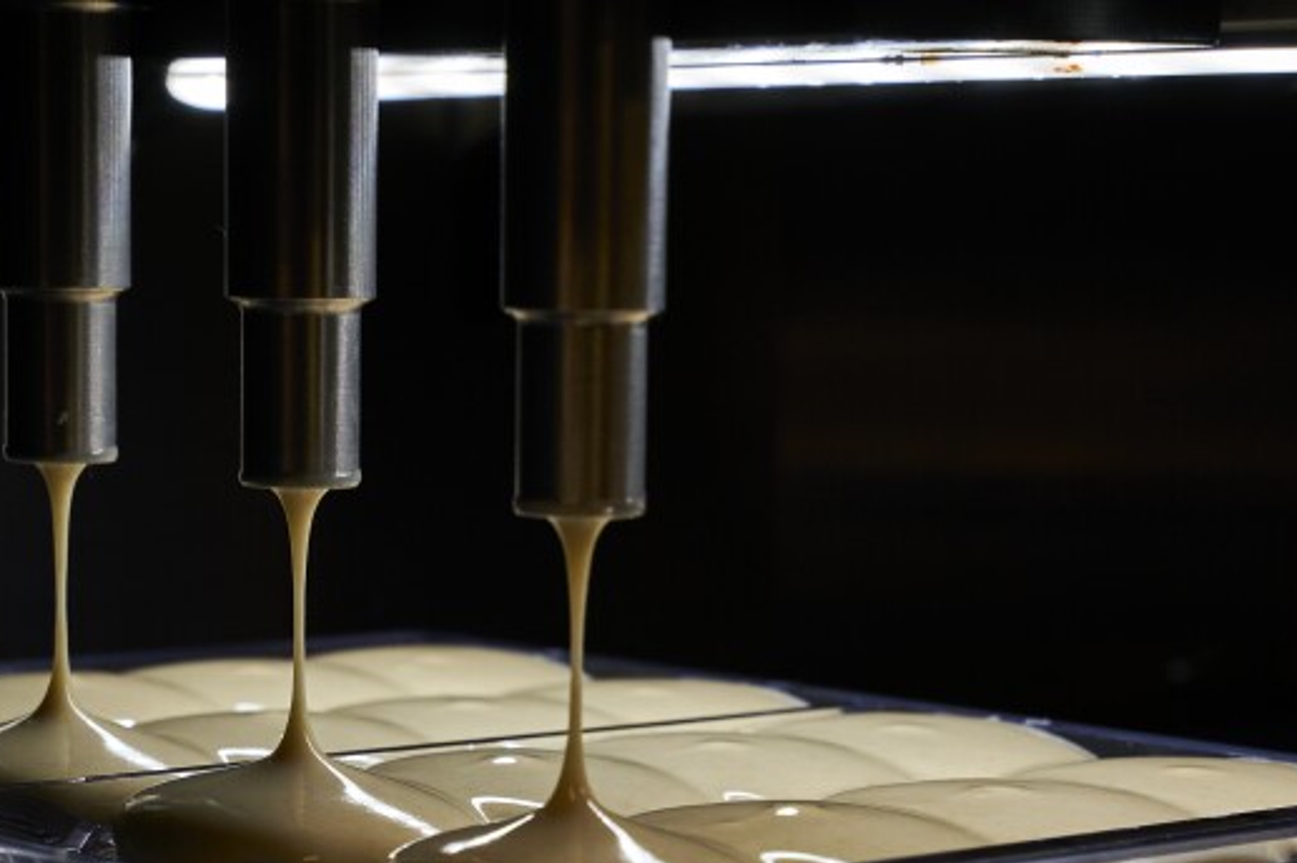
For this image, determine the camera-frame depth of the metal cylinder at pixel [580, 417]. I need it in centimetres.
45.2 cm

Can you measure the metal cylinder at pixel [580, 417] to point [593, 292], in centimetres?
1.3 cm

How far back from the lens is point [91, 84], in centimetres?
53.8 cm

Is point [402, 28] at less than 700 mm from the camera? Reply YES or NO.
YES

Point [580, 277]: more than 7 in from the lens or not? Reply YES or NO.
YES

